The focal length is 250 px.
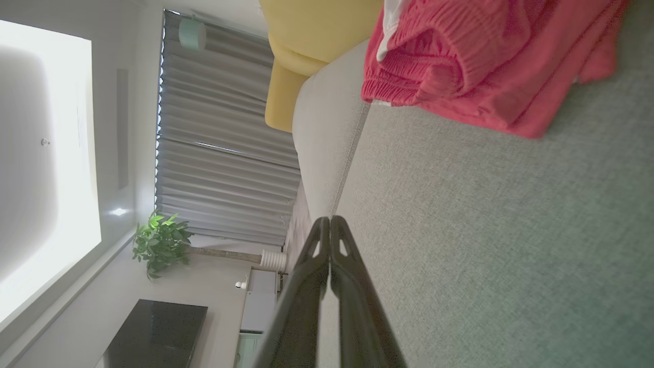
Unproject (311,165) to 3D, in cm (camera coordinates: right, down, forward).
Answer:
(-5.5, -13.3, 86.0)

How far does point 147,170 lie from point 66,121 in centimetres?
140.8

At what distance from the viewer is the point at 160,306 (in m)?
2.609

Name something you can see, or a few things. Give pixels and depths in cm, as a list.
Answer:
- garment (475, 62): 11.3 cm

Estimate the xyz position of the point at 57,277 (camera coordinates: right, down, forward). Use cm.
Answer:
(-262.4, 71.0, 231.9)

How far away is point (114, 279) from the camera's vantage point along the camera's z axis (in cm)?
276.7

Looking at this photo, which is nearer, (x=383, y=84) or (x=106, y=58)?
(x=383, y=84)

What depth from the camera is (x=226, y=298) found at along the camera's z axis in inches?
116.71

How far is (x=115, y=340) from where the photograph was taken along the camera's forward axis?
2191 mm

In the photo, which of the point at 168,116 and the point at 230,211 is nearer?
the point at 168,116

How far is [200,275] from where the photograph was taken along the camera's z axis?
317.5cm

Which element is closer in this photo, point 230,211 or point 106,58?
point 106,58

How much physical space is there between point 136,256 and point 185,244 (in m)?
0.557

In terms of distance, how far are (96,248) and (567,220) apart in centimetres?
393.9

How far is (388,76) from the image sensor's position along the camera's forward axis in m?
0.187

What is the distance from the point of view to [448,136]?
18.4 centimetres

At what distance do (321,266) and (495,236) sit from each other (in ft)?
0.363

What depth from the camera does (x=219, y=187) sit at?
147.53 inches
